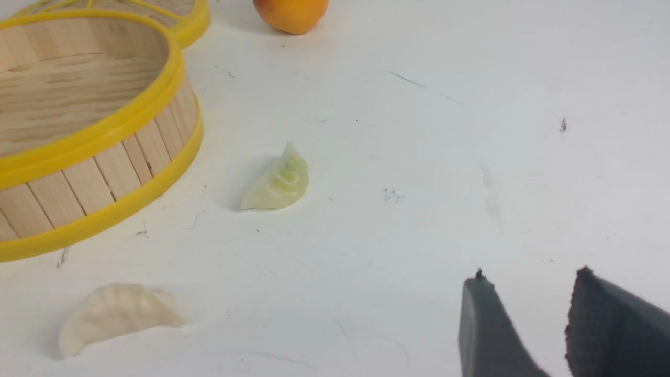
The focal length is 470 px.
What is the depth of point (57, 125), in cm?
34.4
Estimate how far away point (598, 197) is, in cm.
30.6
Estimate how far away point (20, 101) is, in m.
0.370
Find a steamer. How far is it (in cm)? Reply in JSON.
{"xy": [104, 131], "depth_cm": 27.7}
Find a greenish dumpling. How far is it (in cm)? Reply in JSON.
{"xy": [276, 181], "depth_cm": 30.4}
